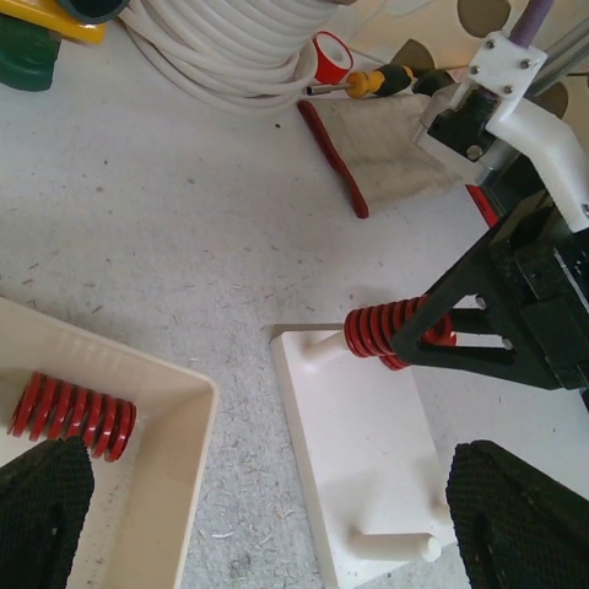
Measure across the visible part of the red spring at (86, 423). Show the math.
Actual size: about 5.1 cm
Endpoints: (18, 401), (129, 437)
Size in the image = sqrt((129 - 18)^2 + (437 - 401)^2) = 117 px
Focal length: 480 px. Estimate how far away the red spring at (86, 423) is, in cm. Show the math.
Distance = focal length * actual size / size in the image = 480 * 5.1 / 117 = 20.9 cm
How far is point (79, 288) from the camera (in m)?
0.275
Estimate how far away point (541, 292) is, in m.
0.174
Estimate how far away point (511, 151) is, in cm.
18.7
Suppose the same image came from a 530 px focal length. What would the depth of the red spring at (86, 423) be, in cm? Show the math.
Distance = focal length * actual size / size in the image = 530 * 5.1 / 117 = 23.1 cm
